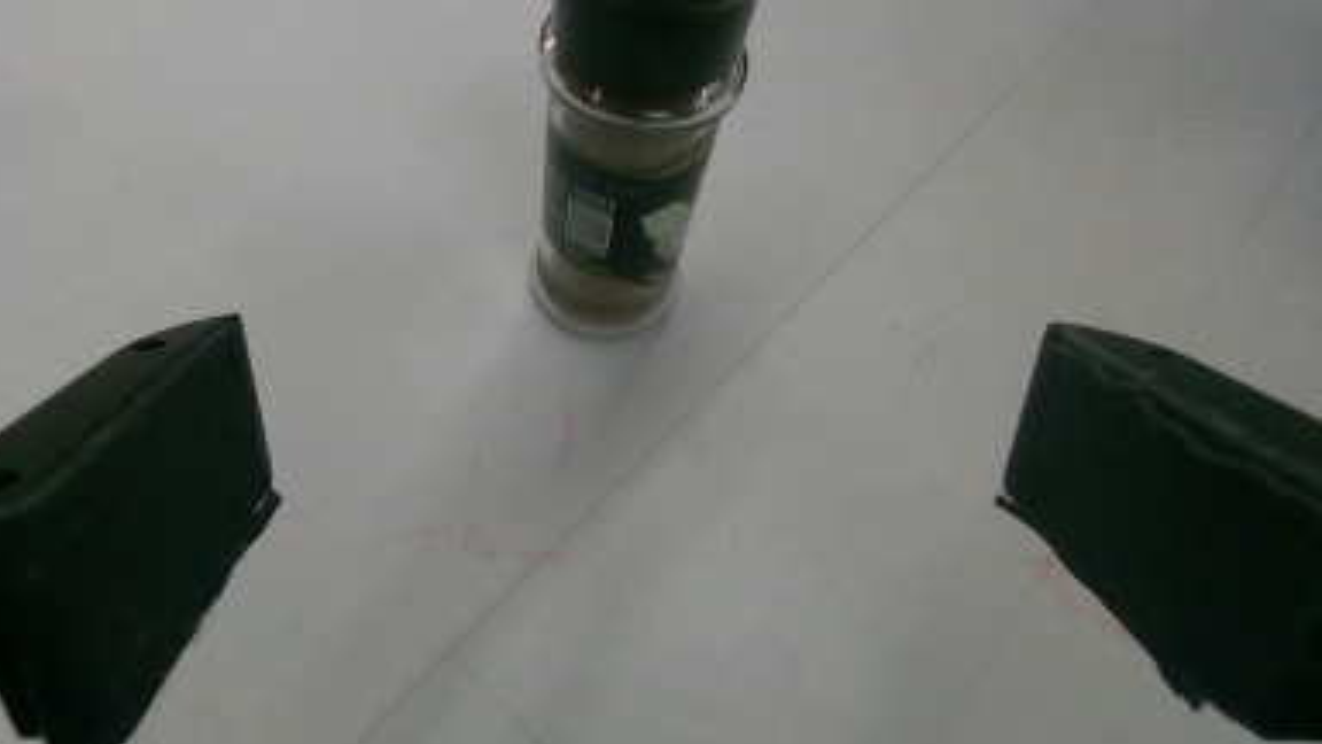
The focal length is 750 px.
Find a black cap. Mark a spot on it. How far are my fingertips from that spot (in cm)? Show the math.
Where the fingertips would meet: at (625, 381), depth ~ 10.8 cm
Black cap: at (645, 46), depth ~ 13.5 cm
Forward = object depth - fingertip depth = 13.5 - 10.8 = 2.7 cm
Right of the fingertips ~ 0.5 cm
Down from the fingertips ~ -6.2 cm
Total distance = sqrt(forward**2 + right**2 + down**2) = sqrt(2.7**2 + 0.5**2 + (-6.2)**2) = 6.8 cm
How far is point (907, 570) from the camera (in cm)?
18.2
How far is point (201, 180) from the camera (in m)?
0.222
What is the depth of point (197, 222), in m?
0.215
